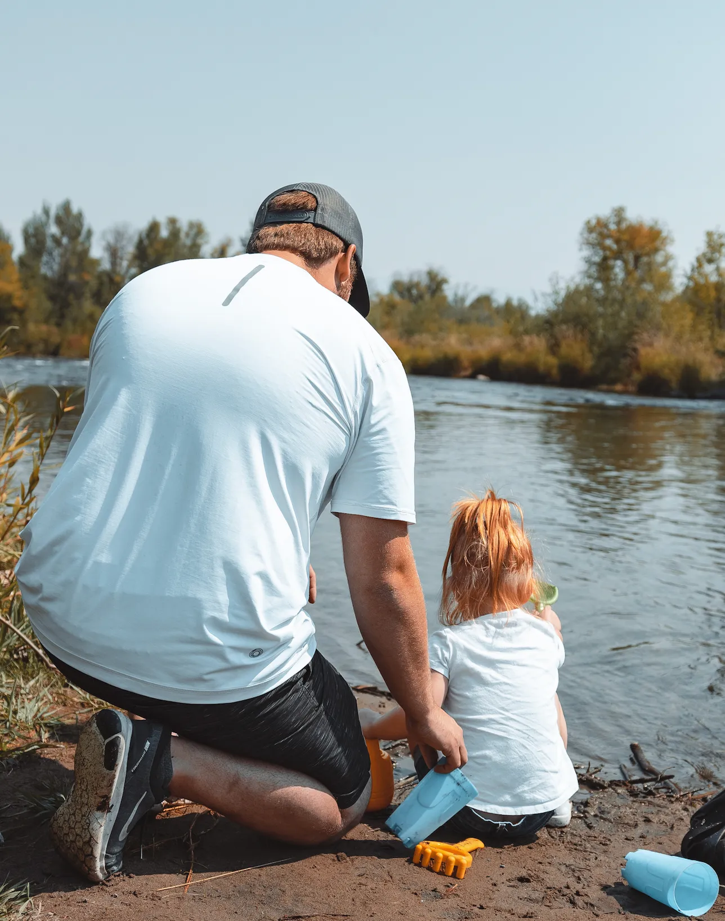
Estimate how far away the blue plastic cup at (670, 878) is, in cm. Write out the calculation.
Edge pixels: (621, 871), (718, 894)
Actual size: about 23.4 cm
Size in the image = sqrt((718 - 621)^2 + (894 - 871)^2) = 100 px
Focal length: about 860 px
Distance from the camera = focal length * actual size / size in the image = 860 * 23.4 / 100 = 201.2 cm
